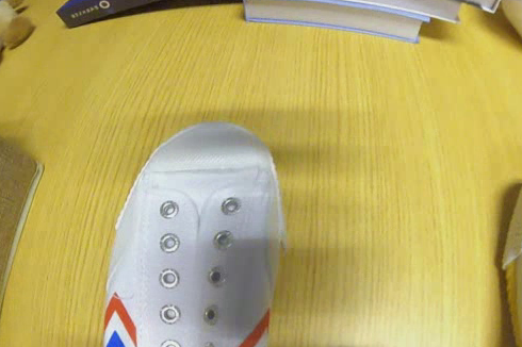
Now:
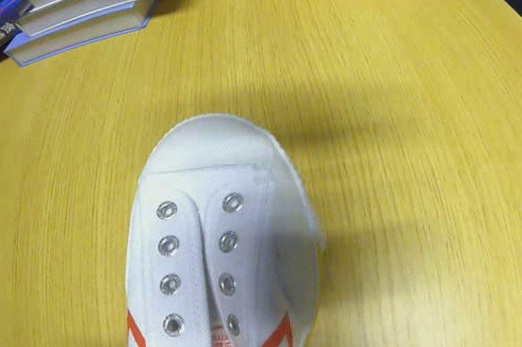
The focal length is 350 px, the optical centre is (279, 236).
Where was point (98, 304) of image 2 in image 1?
[472, 316]
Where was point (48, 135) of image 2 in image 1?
[353, 119]
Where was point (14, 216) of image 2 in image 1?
[326, 202]
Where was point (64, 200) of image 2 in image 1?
[415, 202]
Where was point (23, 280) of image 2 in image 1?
[361, 284]
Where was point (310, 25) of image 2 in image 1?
out of view
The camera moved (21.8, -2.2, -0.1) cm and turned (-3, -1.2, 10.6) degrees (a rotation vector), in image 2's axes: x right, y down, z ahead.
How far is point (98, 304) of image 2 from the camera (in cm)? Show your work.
Match in image 1: (472, 316)
Lens distortion: too large to triangulate
Depth by eye ≈ 17.1 cm
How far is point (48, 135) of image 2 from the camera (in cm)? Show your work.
Match in image 1: (353, 119)
Lens distortion: too large to triangulate
Depth by eye ≈ 22.0 cm
